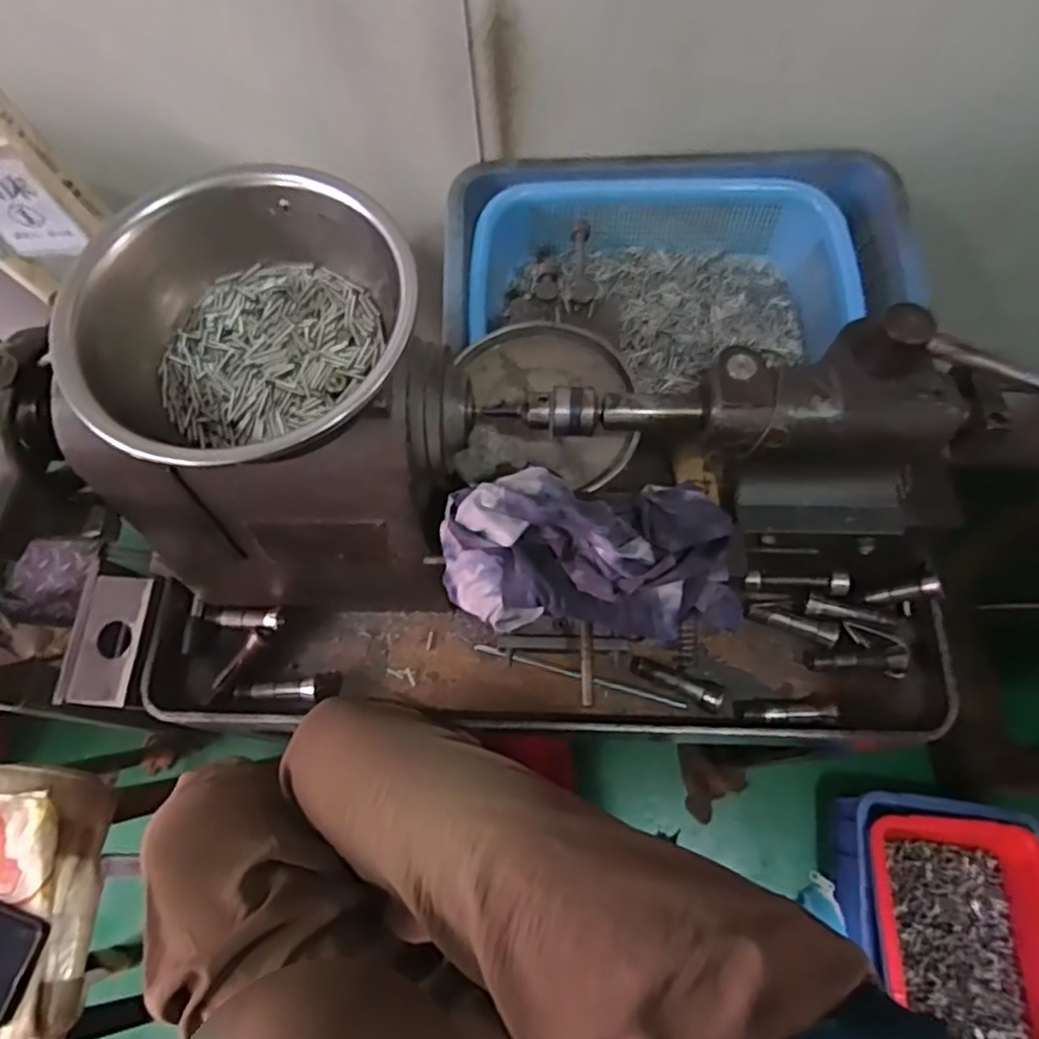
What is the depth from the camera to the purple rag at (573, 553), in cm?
41.6
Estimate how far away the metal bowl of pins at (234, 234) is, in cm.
37.3
